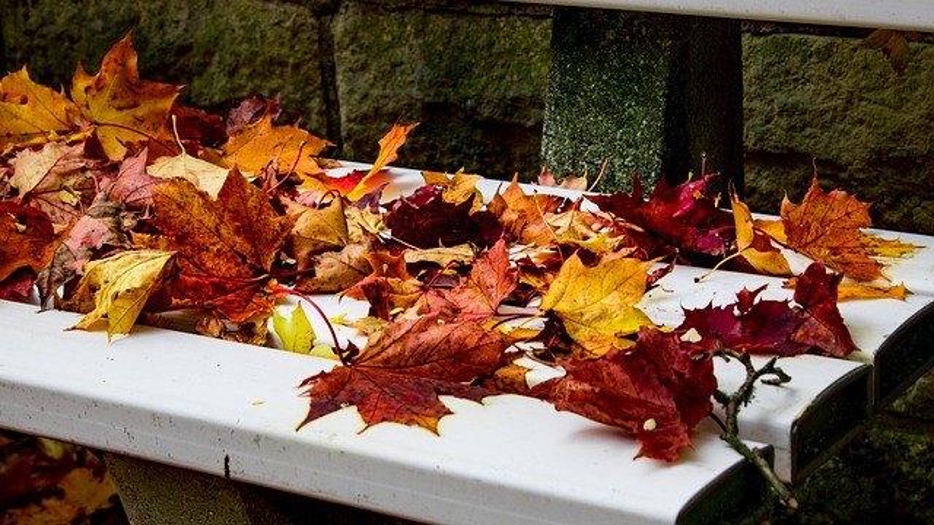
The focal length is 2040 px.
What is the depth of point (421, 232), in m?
1.403
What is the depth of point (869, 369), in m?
1.179
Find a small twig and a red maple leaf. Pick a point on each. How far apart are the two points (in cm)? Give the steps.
Small twig: pixel (734, 413), depth ≈ 108.5 cm
Red maple leaf: pixel (410, 372), depth ≈ 117.0 cm
Offset across the image ≈ 17.6 cm
Depth offset = 117.0 - 108.5 = 8.5 cm
Distance = sqrt(offset across the image^2 + depth offset^2) = sqrt(17.6^2 + 8.5^2) = 19.5 cm
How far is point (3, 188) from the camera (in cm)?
152.6
